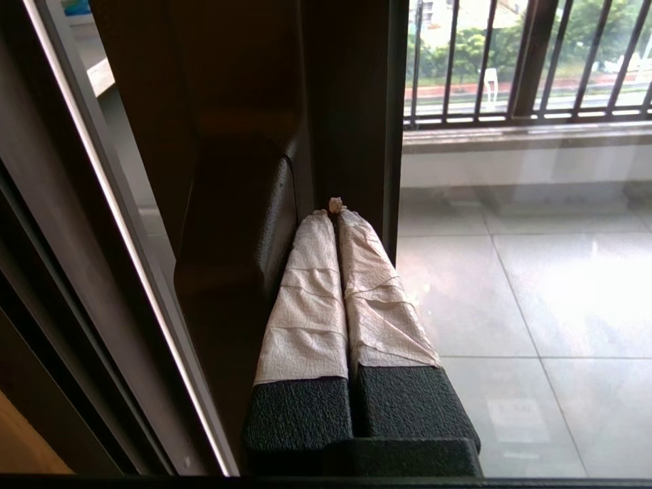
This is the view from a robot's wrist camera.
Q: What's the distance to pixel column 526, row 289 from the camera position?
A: Roughly 1.53 metres
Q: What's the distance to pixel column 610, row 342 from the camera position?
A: Roughly 1.36 metres
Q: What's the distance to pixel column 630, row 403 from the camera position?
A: Roughly 1.22 metres
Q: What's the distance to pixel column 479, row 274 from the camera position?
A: Roughly 1.60 metres
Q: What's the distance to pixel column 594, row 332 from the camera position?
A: Roughly 1.40 metres
